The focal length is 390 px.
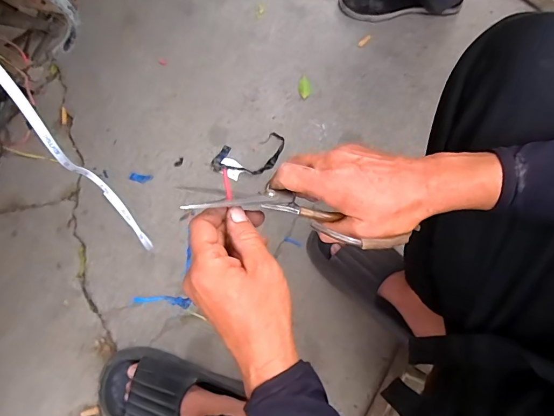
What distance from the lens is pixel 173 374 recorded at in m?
0.578

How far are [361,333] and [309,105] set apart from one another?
17.87 inches

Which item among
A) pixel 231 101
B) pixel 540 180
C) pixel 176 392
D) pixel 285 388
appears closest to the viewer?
pixel 285 388

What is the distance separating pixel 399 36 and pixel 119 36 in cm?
59.1

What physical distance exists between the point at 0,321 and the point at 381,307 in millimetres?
640

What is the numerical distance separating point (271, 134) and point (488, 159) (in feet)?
1.636

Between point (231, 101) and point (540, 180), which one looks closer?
point (540, 180)

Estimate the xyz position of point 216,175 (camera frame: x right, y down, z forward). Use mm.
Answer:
(-116, -61, 735)

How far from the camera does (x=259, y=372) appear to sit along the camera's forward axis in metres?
0.285

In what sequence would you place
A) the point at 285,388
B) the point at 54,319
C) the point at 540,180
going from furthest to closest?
the point at 54,319 > the point at 540,180 > the point at 285,388

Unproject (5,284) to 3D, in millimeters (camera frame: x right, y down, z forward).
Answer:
(-468, 131, 665)

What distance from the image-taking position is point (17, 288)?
2.183ft

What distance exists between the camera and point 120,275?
26.52 inches

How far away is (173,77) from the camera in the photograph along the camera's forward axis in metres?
0.780

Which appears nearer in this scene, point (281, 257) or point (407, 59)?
point (281, 257)

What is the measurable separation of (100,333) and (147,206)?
0.766ft

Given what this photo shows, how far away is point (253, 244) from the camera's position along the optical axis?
1.017 feet

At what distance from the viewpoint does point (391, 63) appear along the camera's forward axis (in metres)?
0.830

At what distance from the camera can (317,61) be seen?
815 mm

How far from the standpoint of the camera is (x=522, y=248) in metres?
0.371

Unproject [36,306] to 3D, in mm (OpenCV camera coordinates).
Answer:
(-414, 170, 663)

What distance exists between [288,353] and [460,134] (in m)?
0.260

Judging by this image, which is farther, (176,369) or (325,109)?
(325,109)
